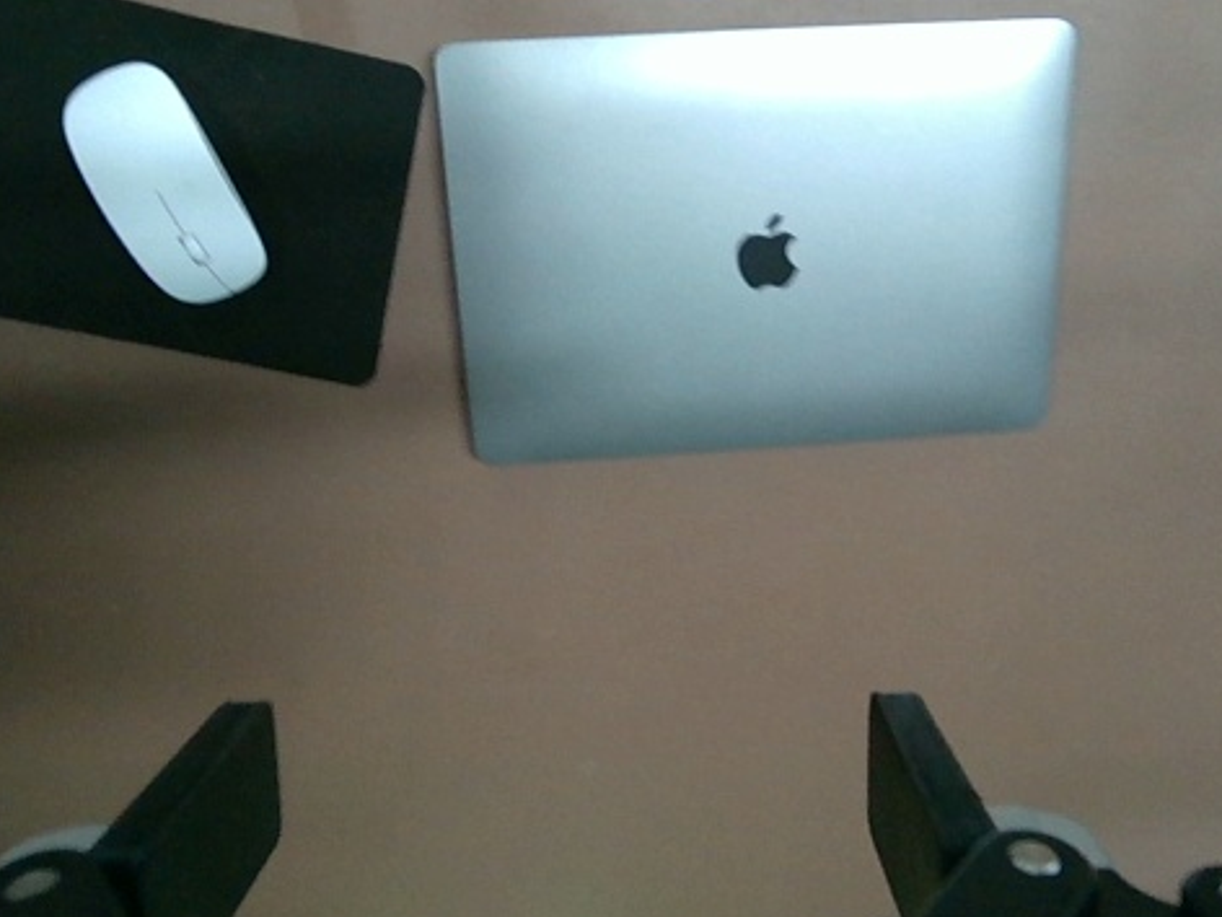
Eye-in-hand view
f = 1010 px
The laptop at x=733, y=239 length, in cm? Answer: 30.4
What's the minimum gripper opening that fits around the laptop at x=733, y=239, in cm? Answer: 20.7
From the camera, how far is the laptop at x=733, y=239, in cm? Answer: 49.4
